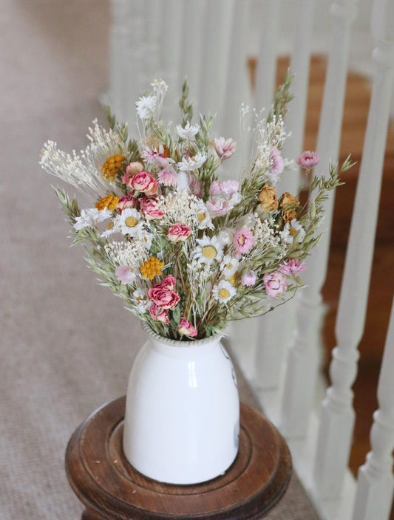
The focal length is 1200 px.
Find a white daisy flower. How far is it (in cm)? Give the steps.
Location: (91, 218)
Endpoints: (73, 225), (111, 211)
Apparent size = sqrt((111 - 73)**2 + (225 - 211)**2) = 40 px
True size ~ 4.0 cm
Depth = focal length * true size / apparent size = 1200 * 4.0 / 40 = 120.0 cm
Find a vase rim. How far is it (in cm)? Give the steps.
Location: (179, 341)
Endpoints: (143, 329), (219, 339)
Apparent size = sqrt((219 - 143)**2 + (339 - 329)**2) = 77 px
True size ~ 7.8 cm
Depth = focal length * true size / apparent size = 1200 * 7.8 / 77 = 121.6 cm
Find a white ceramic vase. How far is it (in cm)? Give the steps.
Location: (181, 411)
Endpoints: (181, 483), (182, 341)
Apparent size = sqrt((182 - 181)**2 + (483 - 341)**2) = 142 px
True size ~ 14.8 cm
Depth = focal length * true size / apparent size = 1200 * 14.8 / 142 = 125.1 cm
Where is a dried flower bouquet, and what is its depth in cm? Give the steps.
Location: (191, 216)
Endpoints: (41, 163), (307, 254)
Apparent size = sqrt((307 - 41)**2 + (254 - 163)**2) = 281 px
True size ~ 28.1 cm
Depth = focal length * true size / apparent size = 1200 * 28.1 / 281 = 120.0 cm
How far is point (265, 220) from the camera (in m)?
1.183
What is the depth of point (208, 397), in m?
1.244
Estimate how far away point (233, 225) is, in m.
1.223
